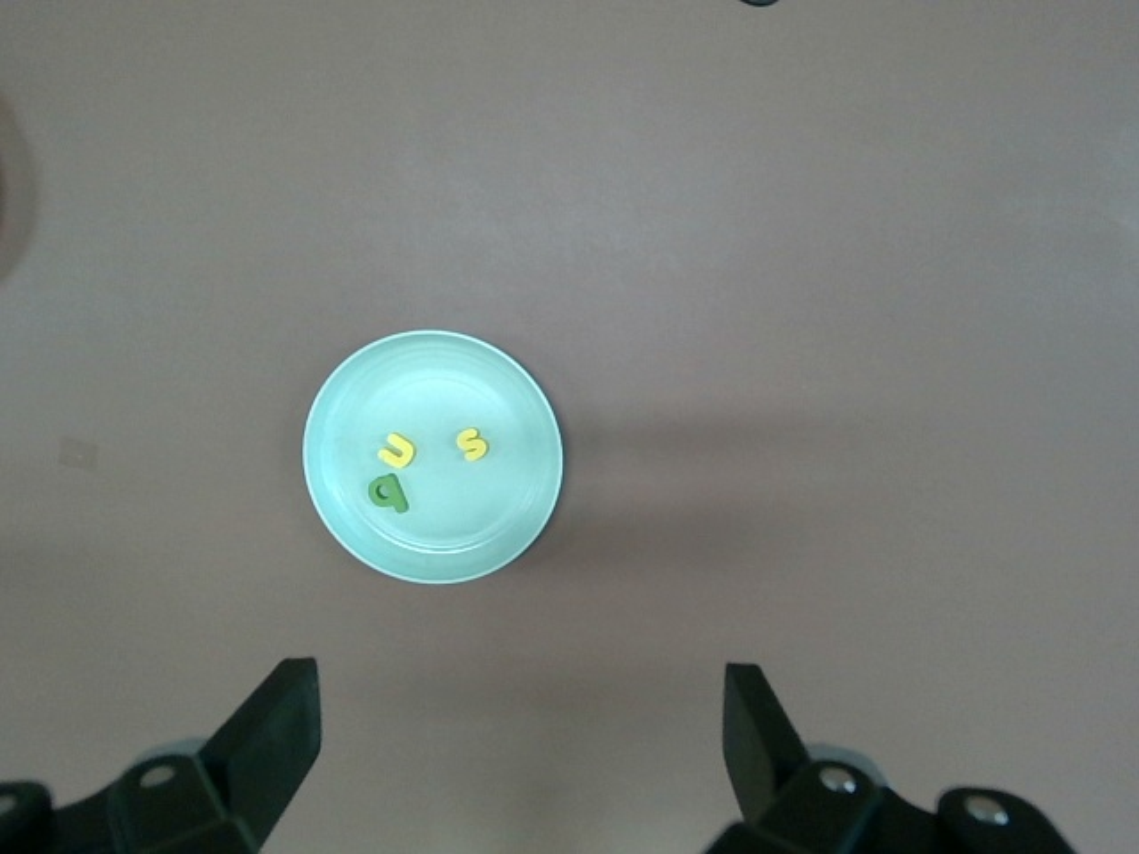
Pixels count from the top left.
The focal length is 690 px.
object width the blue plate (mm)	199
